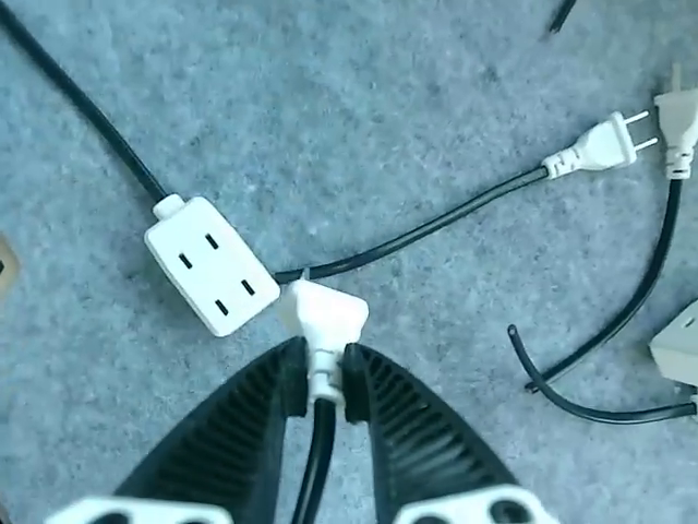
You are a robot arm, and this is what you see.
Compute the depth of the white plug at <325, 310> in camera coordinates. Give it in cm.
approximately 12.8 cm

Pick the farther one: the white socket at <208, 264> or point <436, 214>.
point <436, 214>

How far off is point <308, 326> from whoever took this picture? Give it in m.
approximately 0.126 m

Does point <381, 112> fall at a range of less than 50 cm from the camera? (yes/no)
yes

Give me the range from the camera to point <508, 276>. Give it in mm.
approximately 217 mm

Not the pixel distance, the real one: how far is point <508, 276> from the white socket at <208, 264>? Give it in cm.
approximately 12.6 cm

